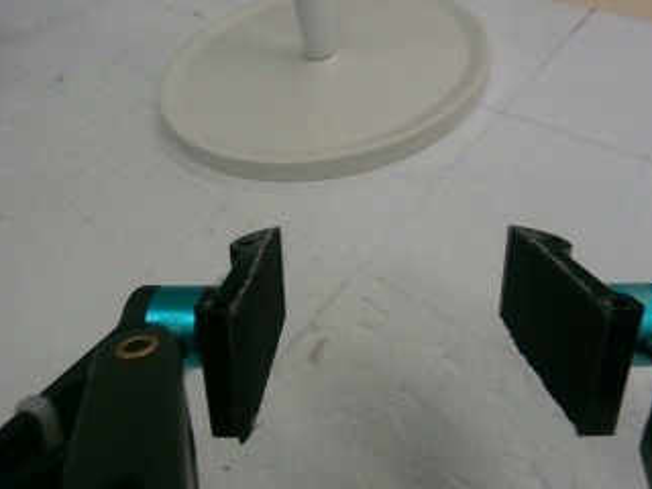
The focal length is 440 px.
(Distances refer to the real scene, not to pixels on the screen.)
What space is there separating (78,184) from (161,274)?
0.094m

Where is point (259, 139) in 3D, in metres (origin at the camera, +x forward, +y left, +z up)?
(0.230, 0.034, 0.054)

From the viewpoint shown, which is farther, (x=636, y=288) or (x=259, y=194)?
(x=259, y=194)

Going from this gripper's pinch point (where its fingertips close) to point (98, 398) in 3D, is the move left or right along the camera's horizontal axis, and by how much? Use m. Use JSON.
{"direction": "left", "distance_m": 0.043}

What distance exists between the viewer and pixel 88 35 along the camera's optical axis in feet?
1.255

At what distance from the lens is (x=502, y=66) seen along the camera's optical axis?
10.25 inches

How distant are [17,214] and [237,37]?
175mm

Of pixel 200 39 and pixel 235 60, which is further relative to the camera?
pixel 200 39

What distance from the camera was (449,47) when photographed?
0.840ft

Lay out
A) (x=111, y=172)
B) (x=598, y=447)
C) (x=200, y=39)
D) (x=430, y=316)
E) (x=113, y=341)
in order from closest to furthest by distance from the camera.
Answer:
(x=113, y=341)
(x=598, y=447)
(x=430, y=316)
(x=111, y=172)
(x=200, y=39)

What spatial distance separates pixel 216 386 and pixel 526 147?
0.197 metres

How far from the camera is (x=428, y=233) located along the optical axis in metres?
0.191

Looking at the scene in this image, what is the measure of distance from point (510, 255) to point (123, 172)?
0.224 meters

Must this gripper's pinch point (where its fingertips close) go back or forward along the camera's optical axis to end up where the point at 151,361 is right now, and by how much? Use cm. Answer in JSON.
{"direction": "back", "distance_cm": 4.8}

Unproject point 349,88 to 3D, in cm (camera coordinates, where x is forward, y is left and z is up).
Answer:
(24.7, -1.3, 8.7)

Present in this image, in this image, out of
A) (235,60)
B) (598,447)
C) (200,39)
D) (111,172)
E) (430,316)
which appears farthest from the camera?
(200,39)

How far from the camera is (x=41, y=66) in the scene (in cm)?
35.8

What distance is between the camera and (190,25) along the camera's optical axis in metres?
0.362

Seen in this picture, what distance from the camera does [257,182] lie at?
229mm

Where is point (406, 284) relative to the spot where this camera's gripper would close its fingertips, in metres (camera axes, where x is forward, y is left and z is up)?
(0.065, -0.018, -0.010)

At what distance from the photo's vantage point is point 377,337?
165 millimetres

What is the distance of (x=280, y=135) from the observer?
22.9 centimetres

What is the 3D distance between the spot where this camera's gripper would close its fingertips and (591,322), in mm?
52

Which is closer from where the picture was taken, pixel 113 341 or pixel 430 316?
pixel 113 341

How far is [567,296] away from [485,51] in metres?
0.218

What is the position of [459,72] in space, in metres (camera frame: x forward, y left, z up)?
(0.241, -0.074, 0.095)

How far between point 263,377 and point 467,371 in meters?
0.092
